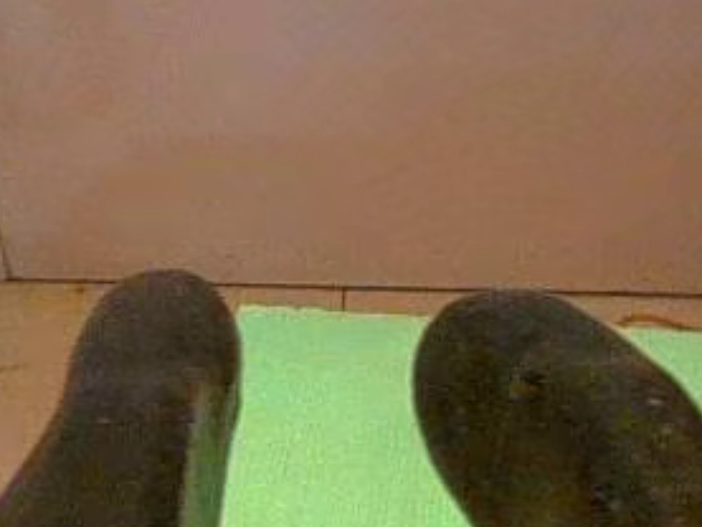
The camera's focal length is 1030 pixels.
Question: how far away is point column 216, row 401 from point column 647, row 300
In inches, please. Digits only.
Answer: 44.8

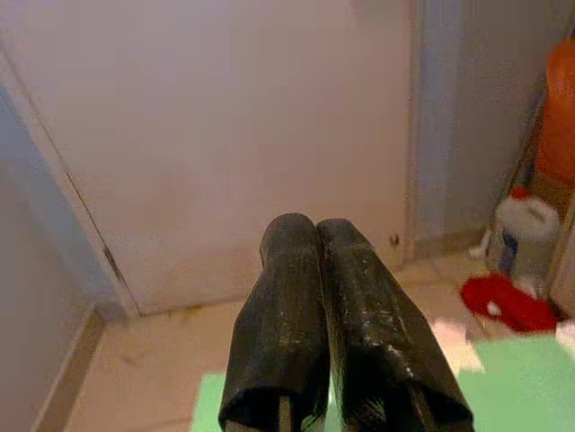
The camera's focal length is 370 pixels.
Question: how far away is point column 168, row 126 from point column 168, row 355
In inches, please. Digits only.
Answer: 24.0

